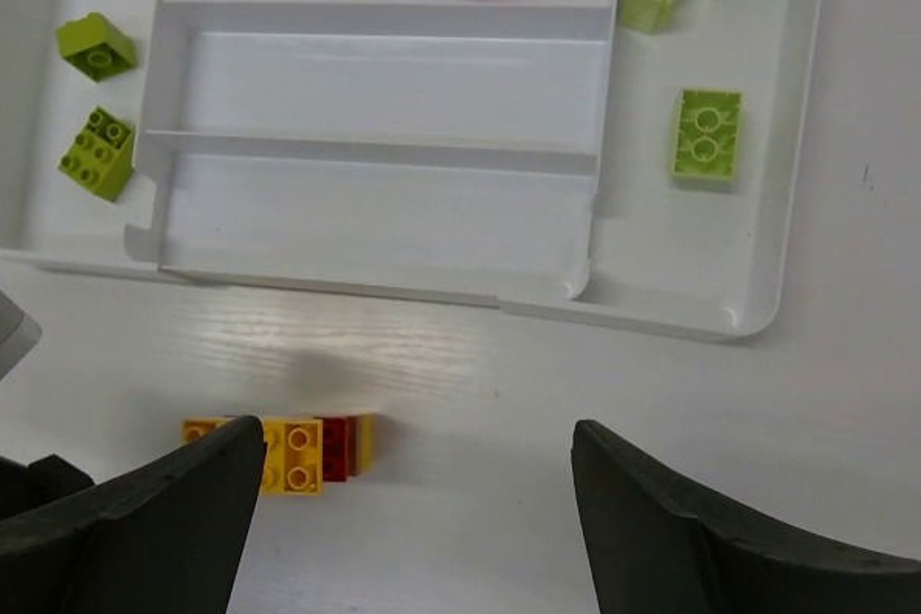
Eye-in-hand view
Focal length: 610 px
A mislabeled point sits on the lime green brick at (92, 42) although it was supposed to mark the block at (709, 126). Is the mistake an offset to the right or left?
left
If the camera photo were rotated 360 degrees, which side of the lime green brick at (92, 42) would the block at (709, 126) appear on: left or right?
right
